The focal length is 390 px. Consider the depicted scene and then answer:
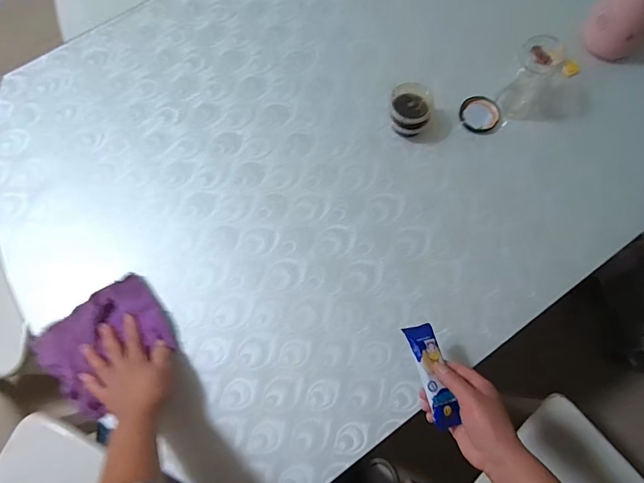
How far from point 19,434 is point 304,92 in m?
0.906

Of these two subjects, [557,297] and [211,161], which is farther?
[211,161]

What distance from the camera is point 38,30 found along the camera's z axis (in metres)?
1.858

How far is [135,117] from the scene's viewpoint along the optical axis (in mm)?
687

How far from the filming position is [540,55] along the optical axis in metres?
0.646

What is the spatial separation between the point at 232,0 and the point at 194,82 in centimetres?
18.9

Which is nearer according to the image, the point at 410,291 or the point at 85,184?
the point at 410,291

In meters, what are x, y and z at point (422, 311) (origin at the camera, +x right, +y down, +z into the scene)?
(0.148, 0.104, 0.566)

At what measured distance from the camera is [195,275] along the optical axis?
0.589m

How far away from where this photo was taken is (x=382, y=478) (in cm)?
109.8

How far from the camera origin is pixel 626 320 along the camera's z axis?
3.610ft

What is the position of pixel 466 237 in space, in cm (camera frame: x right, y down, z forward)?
(22.4, -0.4, 60.5)

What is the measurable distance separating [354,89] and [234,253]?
35.5cm

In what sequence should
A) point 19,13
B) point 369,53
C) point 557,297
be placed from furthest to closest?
point 19,13 > point 369,53 > point 557,297

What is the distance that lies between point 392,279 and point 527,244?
8.57 inches

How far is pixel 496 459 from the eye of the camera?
0.382m

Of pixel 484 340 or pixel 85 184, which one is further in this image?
pixel 85 184

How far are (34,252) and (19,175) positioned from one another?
14.5cm

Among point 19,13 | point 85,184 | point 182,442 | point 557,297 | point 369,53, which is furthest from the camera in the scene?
point 19,13

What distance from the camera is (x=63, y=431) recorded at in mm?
804

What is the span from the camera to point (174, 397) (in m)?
0.529

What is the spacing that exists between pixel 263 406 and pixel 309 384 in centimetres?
6.9

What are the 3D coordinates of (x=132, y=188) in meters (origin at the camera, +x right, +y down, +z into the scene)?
(-0.305, -0.083, 0.641)
